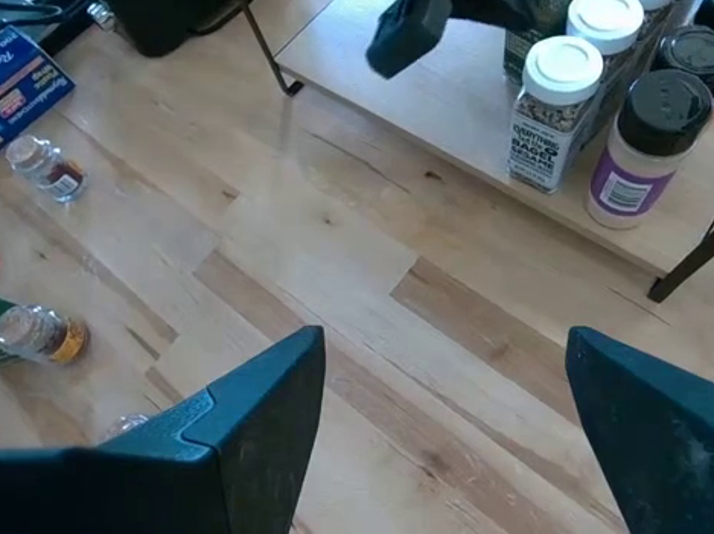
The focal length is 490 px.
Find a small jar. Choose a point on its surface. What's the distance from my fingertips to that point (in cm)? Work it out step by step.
Where the fingertips would meet: pixel (449, 346), depth ≈ 10.9 cm
Small jar: pixel (55, 175), depth ≈ 46.9 cm
Forward = object depth − fingertip depth = 46.9 − 10.9 = 36.0 cm
Right of the fingertips ≈ -34.4 cm
Down from the fingertips ≈ -10.2 cm
Straight-line distance = √(forward² + right² + down²) = √(36.0² + (-34.4)² + (-10.2)²) = 50.8 cm
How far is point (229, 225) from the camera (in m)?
0.457
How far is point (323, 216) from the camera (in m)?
0.448
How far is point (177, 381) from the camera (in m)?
0.402
